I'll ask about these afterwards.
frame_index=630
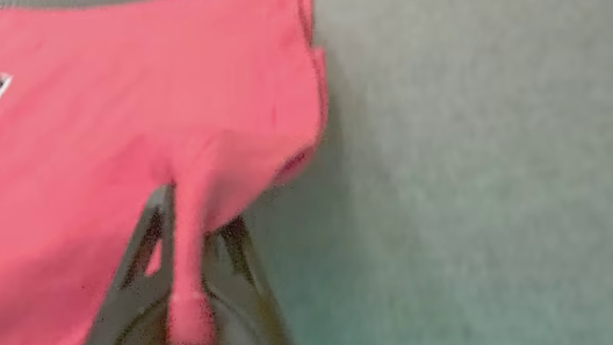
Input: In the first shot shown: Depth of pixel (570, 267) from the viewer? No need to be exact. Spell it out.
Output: one hundred forty-four millimetres
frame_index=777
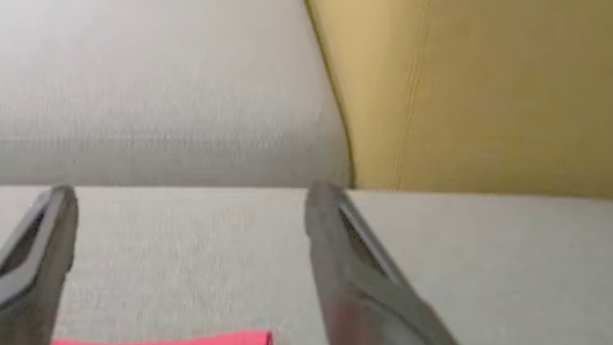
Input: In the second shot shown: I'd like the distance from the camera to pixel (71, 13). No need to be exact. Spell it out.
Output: seven hundred fifty-two millimetres
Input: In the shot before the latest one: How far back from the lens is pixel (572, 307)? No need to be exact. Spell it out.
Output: one hundred thirty-nine millimetres
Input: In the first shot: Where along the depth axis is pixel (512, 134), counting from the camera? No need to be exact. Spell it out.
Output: one hundred seventy-one millimetres
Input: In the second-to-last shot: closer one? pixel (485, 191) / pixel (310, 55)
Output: pixel (485, 191)
